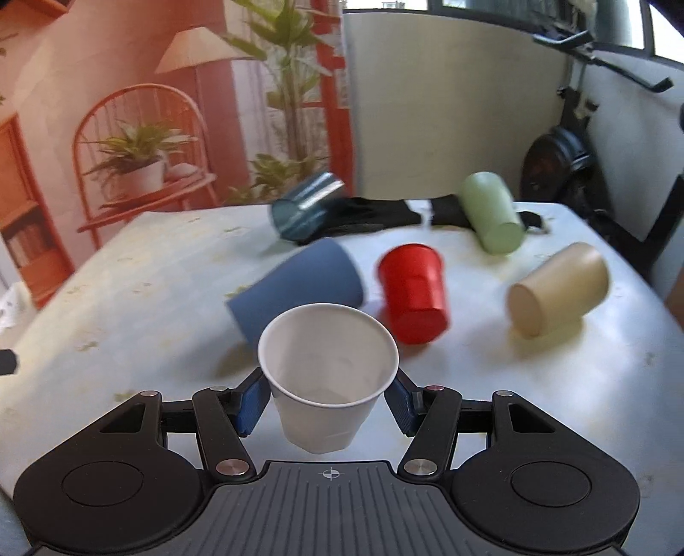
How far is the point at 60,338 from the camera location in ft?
0.979

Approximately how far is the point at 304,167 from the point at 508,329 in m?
0.900

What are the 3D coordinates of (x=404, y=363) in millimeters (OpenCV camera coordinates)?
(59, 51, 248)

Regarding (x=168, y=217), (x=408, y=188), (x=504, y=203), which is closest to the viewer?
(x=504, y=203)

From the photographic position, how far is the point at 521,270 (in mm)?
325

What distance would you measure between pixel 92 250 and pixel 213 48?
687mm

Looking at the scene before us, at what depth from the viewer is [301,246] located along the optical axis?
402 mm

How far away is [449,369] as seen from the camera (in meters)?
0.237

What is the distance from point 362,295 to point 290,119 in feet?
2.766

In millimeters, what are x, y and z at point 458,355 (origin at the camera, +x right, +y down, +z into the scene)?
(106, 47, 247)

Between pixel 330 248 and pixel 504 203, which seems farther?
pixel 504 203

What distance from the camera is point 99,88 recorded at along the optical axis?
0.535 m

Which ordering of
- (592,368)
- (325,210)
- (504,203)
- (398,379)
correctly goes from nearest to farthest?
(398,379) → (592,368) → (504,203) → (325,210)

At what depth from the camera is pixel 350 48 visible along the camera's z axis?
960 millimetres

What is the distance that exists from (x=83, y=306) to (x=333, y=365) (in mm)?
393

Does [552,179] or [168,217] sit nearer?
[168,217]

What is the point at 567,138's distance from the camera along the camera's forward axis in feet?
2.525

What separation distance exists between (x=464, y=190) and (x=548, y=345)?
0.782 ft

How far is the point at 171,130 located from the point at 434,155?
3.419 feet

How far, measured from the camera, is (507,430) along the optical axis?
0.215 ft

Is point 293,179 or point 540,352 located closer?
point 540,352

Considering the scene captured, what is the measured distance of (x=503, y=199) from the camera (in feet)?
1.111

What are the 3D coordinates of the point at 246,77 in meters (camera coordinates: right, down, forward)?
(-0.239, -0.639, 0.738)
